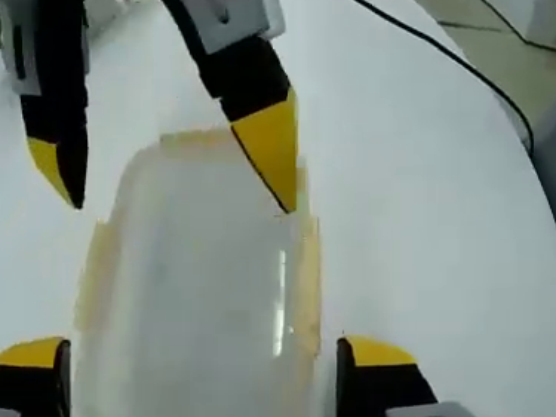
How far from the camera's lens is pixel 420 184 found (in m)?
0.218

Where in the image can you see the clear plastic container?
(196, 310)

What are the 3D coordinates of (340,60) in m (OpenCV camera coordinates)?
(0.069, -0.149, 0.294)

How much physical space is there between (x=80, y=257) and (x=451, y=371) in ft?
0.977

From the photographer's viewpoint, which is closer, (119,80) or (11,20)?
(11,20)

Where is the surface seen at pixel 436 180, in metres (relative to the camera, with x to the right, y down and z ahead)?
(0.123, -0.020, 0.218)

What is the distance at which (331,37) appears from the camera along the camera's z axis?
31.4 cm

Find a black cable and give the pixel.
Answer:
[390, 20]

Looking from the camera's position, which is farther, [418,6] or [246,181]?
[418,6]

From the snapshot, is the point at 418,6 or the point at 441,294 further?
the point at 418,6

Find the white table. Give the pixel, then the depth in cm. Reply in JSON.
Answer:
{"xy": [418, 221], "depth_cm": 20.6}

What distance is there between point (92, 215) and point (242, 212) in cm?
14.2

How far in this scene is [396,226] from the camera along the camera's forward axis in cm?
20.7

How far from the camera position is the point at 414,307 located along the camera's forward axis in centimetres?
18.1

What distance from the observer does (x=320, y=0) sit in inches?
14.17

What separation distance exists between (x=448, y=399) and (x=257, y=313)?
0.468 ft

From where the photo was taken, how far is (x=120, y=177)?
0.868 ft

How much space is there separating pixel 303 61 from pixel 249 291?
23.2 centimetres

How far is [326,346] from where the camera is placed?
0.587ft

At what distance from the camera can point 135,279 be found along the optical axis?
216 mm
